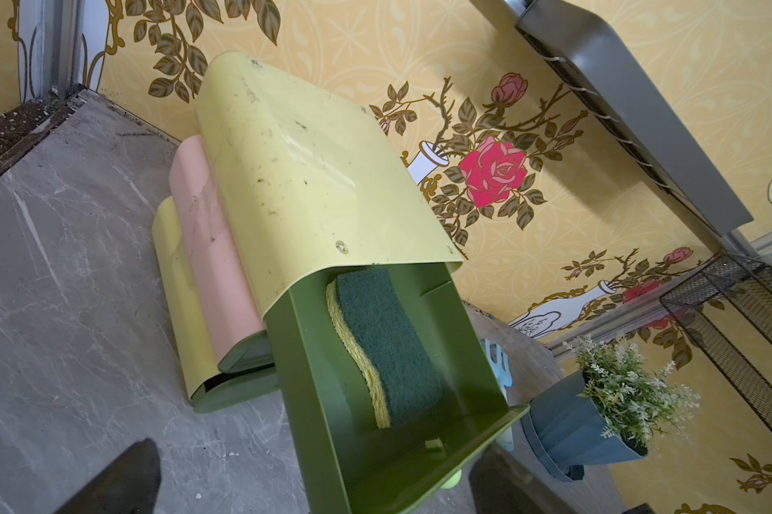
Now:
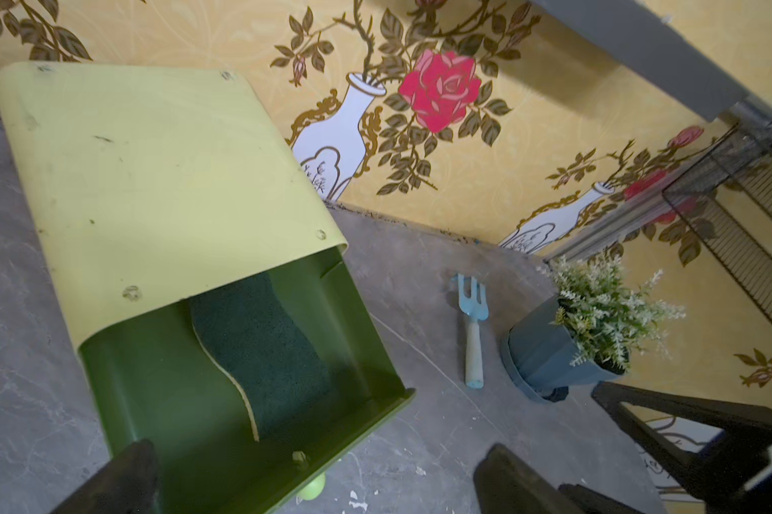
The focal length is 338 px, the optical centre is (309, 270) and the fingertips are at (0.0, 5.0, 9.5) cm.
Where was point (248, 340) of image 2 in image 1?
[383, 328]
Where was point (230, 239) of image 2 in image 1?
[394, 229]
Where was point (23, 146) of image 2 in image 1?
[246, 112]
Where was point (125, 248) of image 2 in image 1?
[331, 210]
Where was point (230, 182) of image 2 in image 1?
[384, 187]
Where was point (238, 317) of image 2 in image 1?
[375, 306]
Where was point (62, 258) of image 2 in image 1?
[284, 205]
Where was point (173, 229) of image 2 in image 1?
[358, 208]
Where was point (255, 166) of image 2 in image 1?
[396, 182]
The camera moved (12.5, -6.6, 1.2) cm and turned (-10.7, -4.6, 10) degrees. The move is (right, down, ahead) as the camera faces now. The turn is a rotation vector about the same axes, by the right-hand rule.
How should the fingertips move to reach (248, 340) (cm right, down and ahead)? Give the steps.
Match in image 1: (383, 328)
Lens distortion: small
Without the rotation = (383, 328) rotated by (10.7, 4.6, -10) degrees = (415, 249)
Parallax in x = 415 - 248 = 167 px
Pixels from centre = 415 - 309 = 106 px
Depth = (focal length · move right - pixels from centre · move ahead) / parallax = (338 · 12.5 - 106 · 1.2) / 167 = (4225 - 127.2) / 167 = 4097.8 / 167 = 24.5 cm
Right of the camera ≈ -4.4 cm
Down from the camera ≈ 4.8 cm
From the fingertips = (right, down, depth) - fingertips = (-4.4, 4.8, 24.5) - (0.0, 5.0, 9.5) = (-4.4, -0.2, 15.0) cm
Would closing now pinch that exact spot? no
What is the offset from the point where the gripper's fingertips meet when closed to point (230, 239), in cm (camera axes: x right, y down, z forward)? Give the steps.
Match in image 1: (394, 229)
Lens distortion: small
Without the rotation = (394, 229) rotated by (10.7, 4.6, -10) degrees = (413, 143)
Parallax in x = 413 - 230 = 183 px
Pixels from centre = 413 - 309 = 104 px
Depth = (focal length · move right - pixels from centre · move ahead) / parallax = (338 · 12.5 - 104 · 1.2) / 183 = (4225 - 124.8) / 183 = 4100.2 / 183 = 22.4 cm
Right of the camera ≈ -5.3 cm
Down from the camera ≈ -1.9 cm
From the fingertips = (right, down, depth) - fingertips = (-5.3, -1.9, 22.4) - (0.0, 5.0, 9.5) = (-5.3, -6.9, 12.9) cm
Would closing now pinch that exact spot? no
